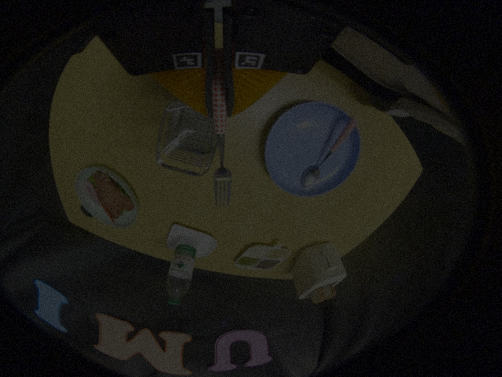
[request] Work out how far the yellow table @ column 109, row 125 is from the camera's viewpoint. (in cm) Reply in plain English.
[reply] The yellow table @ column 109, row 125 sits about 23.8 cm away.
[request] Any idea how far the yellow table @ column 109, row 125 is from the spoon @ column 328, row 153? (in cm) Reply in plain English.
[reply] About 45.9 cm.
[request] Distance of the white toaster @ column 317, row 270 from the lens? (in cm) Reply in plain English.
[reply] Roughly 43.7 cm.
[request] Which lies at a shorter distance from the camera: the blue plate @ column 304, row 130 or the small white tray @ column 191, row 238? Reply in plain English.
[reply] The blue plate is the nearer one.
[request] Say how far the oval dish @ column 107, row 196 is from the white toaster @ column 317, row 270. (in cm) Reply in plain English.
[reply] Looks like 61.4 cm.
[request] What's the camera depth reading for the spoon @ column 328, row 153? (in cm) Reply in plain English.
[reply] I'd estimate 32.8 cm.
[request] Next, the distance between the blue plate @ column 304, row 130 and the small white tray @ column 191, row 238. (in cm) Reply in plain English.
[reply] Roughly 41.2 cm in a straight line.
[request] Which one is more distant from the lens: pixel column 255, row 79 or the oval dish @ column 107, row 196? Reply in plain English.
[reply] I'd go with the oval dish @ column 107, row 196.
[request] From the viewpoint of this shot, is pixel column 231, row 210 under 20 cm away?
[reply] No.
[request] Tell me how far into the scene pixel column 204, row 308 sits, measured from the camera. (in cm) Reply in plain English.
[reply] About 46.7 cm.
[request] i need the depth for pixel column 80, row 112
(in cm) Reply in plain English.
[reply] 19.3 cm from the camera.
